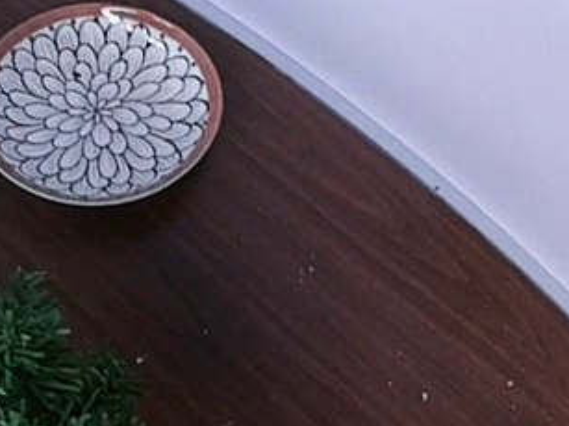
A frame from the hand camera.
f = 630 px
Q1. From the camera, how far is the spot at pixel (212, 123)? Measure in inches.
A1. 19.7 in

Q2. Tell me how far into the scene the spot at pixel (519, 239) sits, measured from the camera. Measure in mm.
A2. 588 mm

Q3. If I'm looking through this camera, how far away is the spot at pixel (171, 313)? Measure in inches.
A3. 18.0 in

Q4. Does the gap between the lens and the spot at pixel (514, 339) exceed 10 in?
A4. yep

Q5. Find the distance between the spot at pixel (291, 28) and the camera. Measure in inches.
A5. 23.5 in

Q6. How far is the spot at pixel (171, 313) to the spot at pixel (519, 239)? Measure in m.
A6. 0.345 m

